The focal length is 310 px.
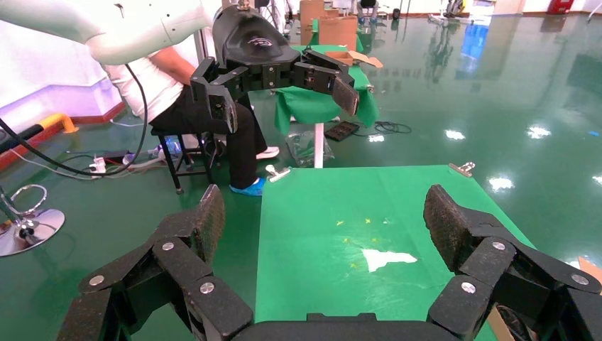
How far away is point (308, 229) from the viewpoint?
66.4 cm

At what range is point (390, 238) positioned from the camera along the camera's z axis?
2.106 ft

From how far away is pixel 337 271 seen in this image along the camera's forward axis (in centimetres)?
57.6

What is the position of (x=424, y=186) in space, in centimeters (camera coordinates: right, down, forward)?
(30.7, 3.1, 78.0)

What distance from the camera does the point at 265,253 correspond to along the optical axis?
60.8 cm

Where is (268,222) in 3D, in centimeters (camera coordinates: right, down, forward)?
(-7.5, 10.7, 67.9)

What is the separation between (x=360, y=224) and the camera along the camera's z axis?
2.214 ft

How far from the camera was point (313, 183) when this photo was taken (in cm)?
79.2

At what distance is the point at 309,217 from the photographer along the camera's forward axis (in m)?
0.69

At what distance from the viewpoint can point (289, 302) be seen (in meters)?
0.52

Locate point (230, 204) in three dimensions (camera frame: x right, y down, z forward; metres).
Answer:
(-0.425, 0.181, 1.810)

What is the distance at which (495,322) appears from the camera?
0.48 meters
